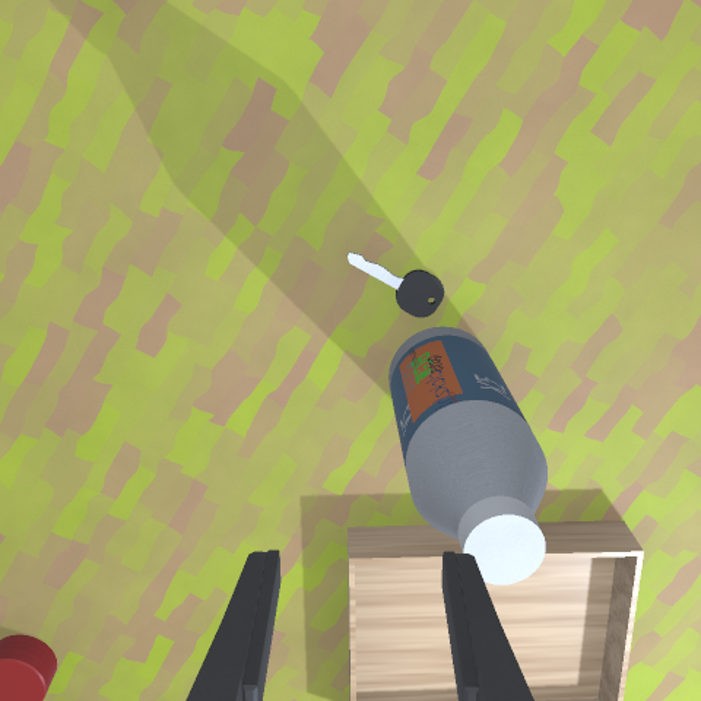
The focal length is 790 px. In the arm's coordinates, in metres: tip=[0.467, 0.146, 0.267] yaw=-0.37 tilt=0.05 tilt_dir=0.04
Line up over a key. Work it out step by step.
Key: pixel (406, 286)
Spot straight below the gripper: (337, 220)
Error right in the picture ≈ 0.037 m
Error up in the picture ≈ -0.035 m
Picture right, in the arm's axes = (cos(yaw), sin(yaw)) = (cos(-0.37), sin(-0.37)) = (0.932, -0.362)
Picture up, in the arm's axes = (-sin(yaw), cos(yaw)) = (0.362, 0.932)
Move = error right × picture right + error up × picture up = 0.037 × (0.932, -0.362) + (-0.035) × (0.362, 0.932) = (0.022, -0.046) m
Goal = tip + move = (0.467, 0.146) + (0.022, -0.046) = (0.489, 0.100) m
Distance to move = √(0.022² + (-0.046)²) = 0.051 m
Lined up before moving (within 0.02 m)? 0.051 ≥ 0.02, so no
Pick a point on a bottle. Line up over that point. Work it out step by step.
Bottle: pixel (469, 451)
Spot straight below the gripper: (337, 220)
Error right in the picture ≈ 0.050 m
Error up in the picture ≈ -0.068 m
Picture right, in the arm's axes = (cos(yaw), sin(yaw)) = (cos(-0.37), sin(-0.37)) = (0.932, -0.362)
Picture up, in the arm's axes = (-sin(yaw), cos(yaw)) = (0.362, 0.932)
Move = error right × picture right + error up × picture up = 0.050 × (0.932, -0.362) + (-0.068) × (0.362, 0.932) = (0.022, -0.081) m
Goal = tip + move = (0.467, 0.146) + (0.022, -0.081) = (0.489, 0.065) m
Distance to move = √(0.022² + (-0.081)²) = 0.084 m
Lined up before moving (within 0.02 m)? 0.084 ≥ 0.02, so no
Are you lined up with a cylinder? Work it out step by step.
Cylinder: pixel (16, 671)
Spot straight below the gripper: (337, 220)
Error right in the picture ≈ -0.197 m
Error up in the picture ≈ -0.269 m
Picture right, in the arm's axes = (cos(yaw), sin(yaw)) = (cos(-0.37), sin(-0.37)) = (0.932, -0.362)
Picture up, in the arm's axes = (-sin(yaw), cos(yaw)) = (0.362, 0.932)
Move = error right × picture right + error up × picture up = -0.197 × (0.932, -0.362) + (-0.269) × (0.362, 0.932) = (-0.281, -0.179) m
Goal = tip + move = (0.467, 0.146) + (-0.281, -0.179) = (0.186, -0.033) m
Distance to move = √((-0.281)² + (-0.179)²) = 0.333 m
Lined up (within 0.02 m)? 0.333 ≥ 0.02, so no
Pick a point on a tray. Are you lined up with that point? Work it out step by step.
Tray: pixel (538, 614)
Spot straight below the gripper: (337, 220)
Error right in the picture ≈ 0.125 m
Error up in the picture ≈ -0.252 m
Picture right, in the arm's axes = (cos(yaw), sin(yaw)) = (cos(-0.37), sin(-0.37)) = (0.932, -0.362)
Picture up, in the arm's axes = (-sin(yaw), cos(yaw)) = (0.362, 0.932)
Move = error right × picture right + error up × picture up = 0.125 × (0.932, -0.362) + (-0.252) × (0.362, 0.932) = (0.025, -0.280) m
Goal = tip + move = (0.467, 0.146) + (0.025, -0.280) = (0.492, -0.134) m
Distance to move = √(0.025² + (-0.280)²) = 0.281 m
Lined up (within 0.02 m)? 0.281 ≥ 0.02, so no
